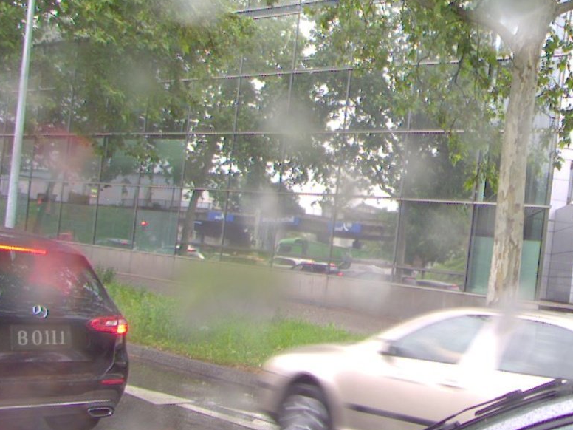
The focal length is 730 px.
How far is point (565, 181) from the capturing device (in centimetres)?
4131

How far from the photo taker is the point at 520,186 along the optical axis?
9.46m

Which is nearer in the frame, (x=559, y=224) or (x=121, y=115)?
(x=121, y=115)

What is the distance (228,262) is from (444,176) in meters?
9.76

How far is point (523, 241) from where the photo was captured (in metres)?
9.53

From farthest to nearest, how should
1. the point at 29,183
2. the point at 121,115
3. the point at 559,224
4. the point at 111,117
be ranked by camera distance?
the point at 559,224 → the point at 29,183 → the point at 111,117 → the point at 121,115

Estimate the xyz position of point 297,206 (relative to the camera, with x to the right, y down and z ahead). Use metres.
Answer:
(0.43, -0.26, 24.82)

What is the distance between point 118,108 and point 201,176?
64.3 feet

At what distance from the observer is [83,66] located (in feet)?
62.4

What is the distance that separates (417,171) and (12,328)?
2529 cm

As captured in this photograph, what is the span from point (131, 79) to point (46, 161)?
34.8 m

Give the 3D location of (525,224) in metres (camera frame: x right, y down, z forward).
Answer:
(3.22, 0.10, 9.55)

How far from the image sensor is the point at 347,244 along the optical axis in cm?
2327

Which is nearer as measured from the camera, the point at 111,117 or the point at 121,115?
the point at 121,115

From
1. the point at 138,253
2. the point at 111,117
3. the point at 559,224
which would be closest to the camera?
the point at 111,117

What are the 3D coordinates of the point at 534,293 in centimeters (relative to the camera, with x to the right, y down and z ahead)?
(651, 195, 1842)

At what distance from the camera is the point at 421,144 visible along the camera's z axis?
31855mm

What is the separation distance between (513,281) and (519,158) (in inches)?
62.8

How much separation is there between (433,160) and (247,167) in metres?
11.5

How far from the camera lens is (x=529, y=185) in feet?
30.8

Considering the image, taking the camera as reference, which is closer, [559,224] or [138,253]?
[138,253]

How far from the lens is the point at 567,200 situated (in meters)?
41.2

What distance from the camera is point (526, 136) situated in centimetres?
947
